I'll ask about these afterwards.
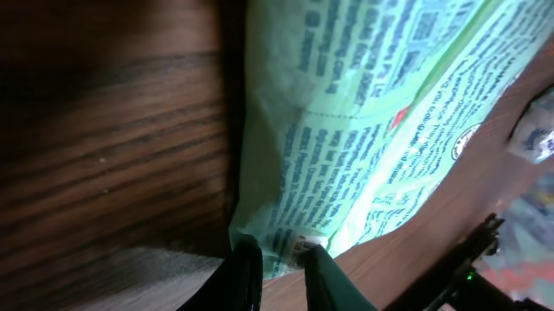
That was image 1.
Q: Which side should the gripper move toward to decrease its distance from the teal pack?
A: Right.
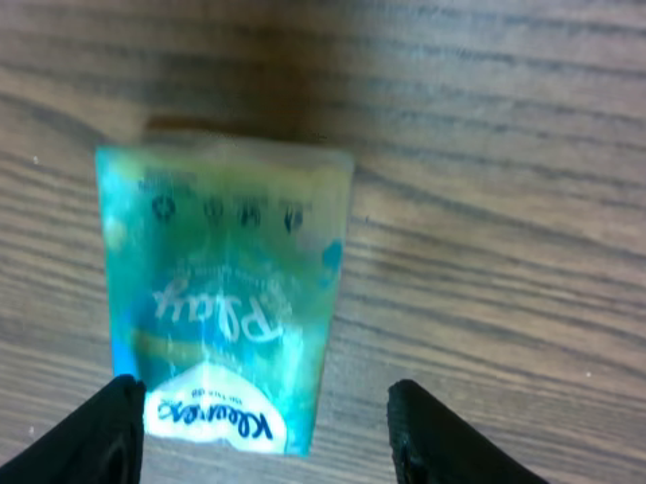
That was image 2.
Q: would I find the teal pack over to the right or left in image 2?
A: Left.
